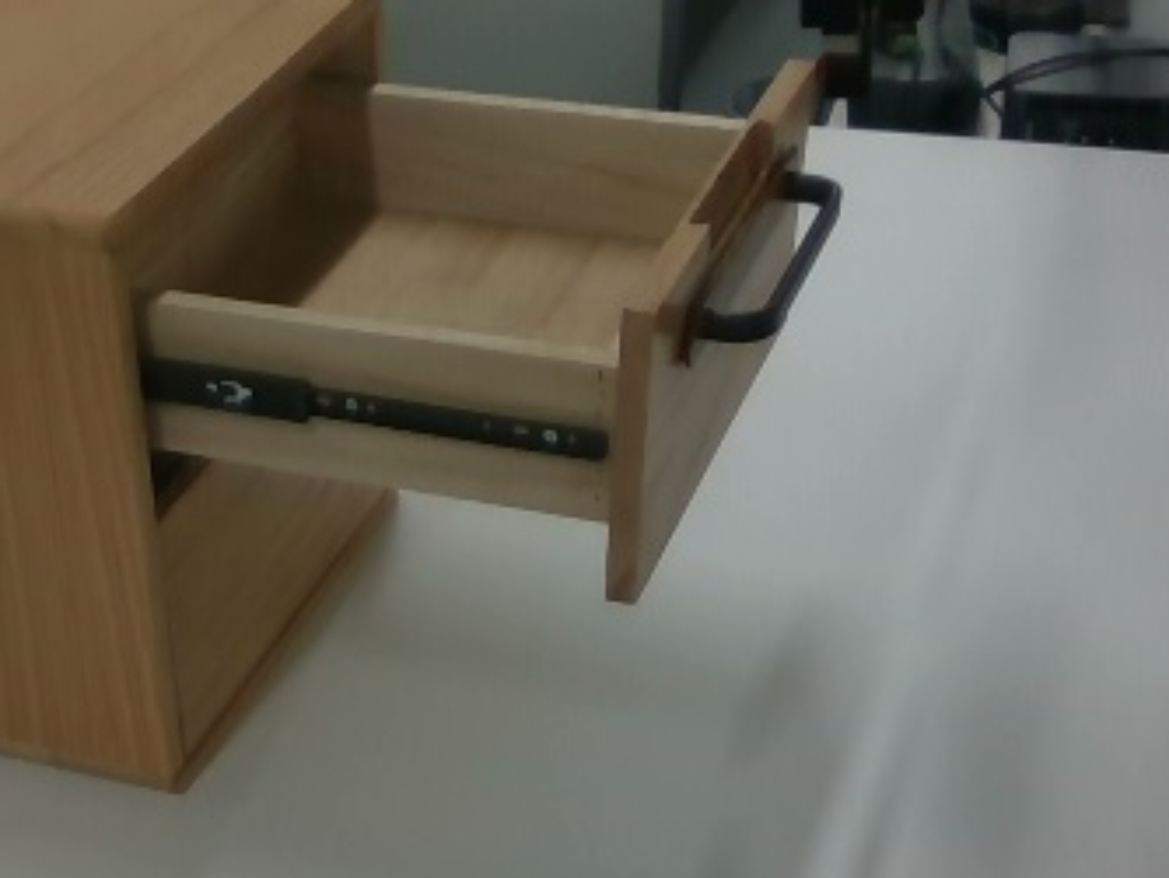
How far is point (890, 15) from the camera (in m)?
1.100
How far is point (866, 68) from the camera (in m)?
1.025
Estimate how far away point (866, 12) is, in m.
1.003
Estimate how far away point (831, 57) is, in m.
1.023
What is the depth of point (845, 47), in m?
1.020
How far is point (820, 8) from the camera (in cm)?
99.6
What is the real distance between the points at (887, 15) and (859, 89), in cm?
9.6
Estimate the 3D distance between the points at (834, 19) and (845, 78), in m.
0.043
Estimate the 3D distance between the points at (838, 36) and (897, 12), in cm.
10.5
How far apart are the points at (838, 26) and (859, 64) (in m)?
0.039
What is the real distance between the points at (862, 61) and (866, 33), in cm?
1.4
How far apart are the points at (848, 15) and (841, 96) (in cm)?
5.9
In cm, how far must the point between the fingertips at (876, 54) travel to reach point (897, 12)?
4.3
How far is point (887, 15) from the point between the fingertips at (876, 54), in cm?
4.4
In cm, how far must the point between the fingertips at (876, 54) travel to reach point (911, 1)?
4.4
